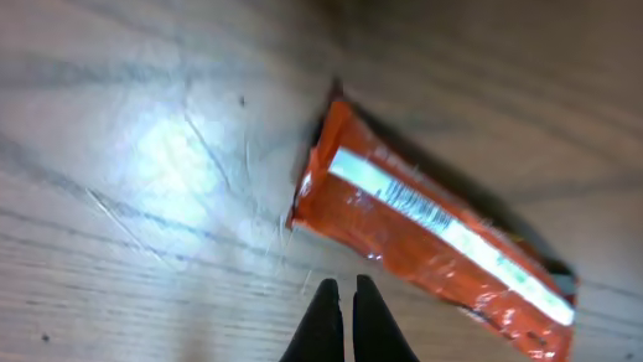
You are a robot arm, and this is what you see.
(1) What distance separates the point at (424,110) from the orange packet at (429,234)? A rough figure will do.
Solution: 5 cm
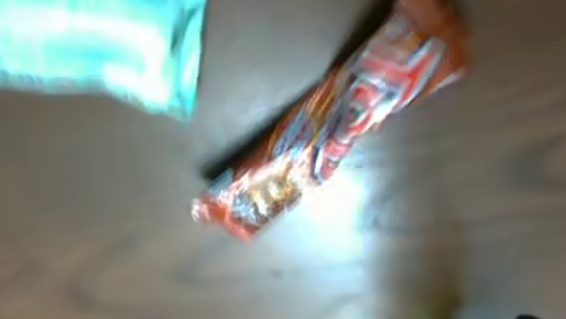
(2) What distance separates the point at (398,292) from the candy bar at (336,111)? A rough figure will do.
Solution: 17 cm
